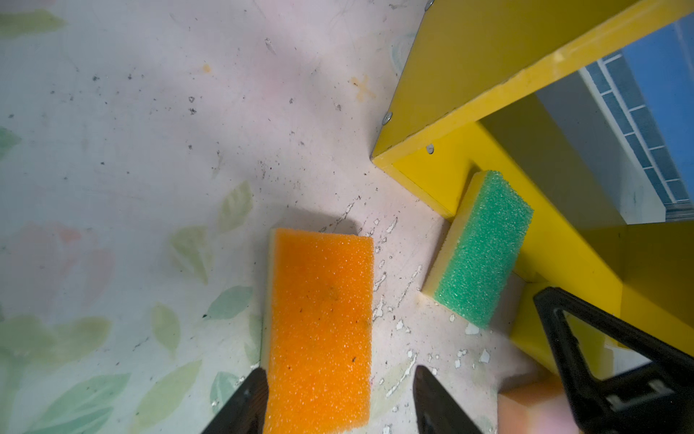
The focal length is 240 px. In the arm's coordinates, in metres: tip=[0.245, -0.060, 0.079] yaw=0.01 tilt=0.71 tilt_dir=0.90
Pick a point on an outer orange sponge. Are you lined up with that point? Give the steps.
Outer orange sponge: pixel (316, 326)
Going straight down, the gripper lands at: (290, 337)
Gap right in the image ≈ 0.016 m
Gap up in the image ≈ 0.003 m
Image right, in the arm's axes = (cos(yaw), sin(yaw)) = (cos(0.01), sin(0.01)) = (1.000, 0.010)
Image up, in the arm's axes = (-sin(yaw), cos(yaw)) = (-0.010, 1.000)
Move = gap right × image right + gap up × image up = 0.016 × (1.000, 0.010) + 0.003 × (-0.010, 1.000) = (0.016, 0.003) m
New position = tip + move = (0.245, -0.060) + (0.016, 0.003) = (0.261, -0.057) m
Distance to move = √(0.016² + 0.003²) = 0.016 m
Lined up (within 0.02 m)? 0.016 < 0.02, so yes
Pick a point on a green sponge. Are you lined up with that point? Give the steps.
Green sponge: pixel (475, 259)
Going straight down, the gripper lands at: (290, 337)
Gap right in the image ≈ 0.144 m
Gap up in the image ≈ 0.039 m
Image right, in the arm's axes = (cos(yaw), sin(yaw)) = (cos(0.01), sin(0.01)) = (1.000, 0.010)
Image up, in the arm's axes = (-sin(yaw), cos(yaw)) = (-0.010, 1.000)
Move = gap right × image right + gap up × image up = 0.144 × (1.000, 0.010) + 0.039 × (-0.010, 1.000) = (0.144, 0.040) m
New position = tip + move = (0.245, -0.060) + (0.144, 0.040) = (0.389, -0.020) m
Distance to move = √(0.144² + 0.040²) = 0.149 m
Lined up (within 0.02 m)? 0.149 ≥ 0.02, so no
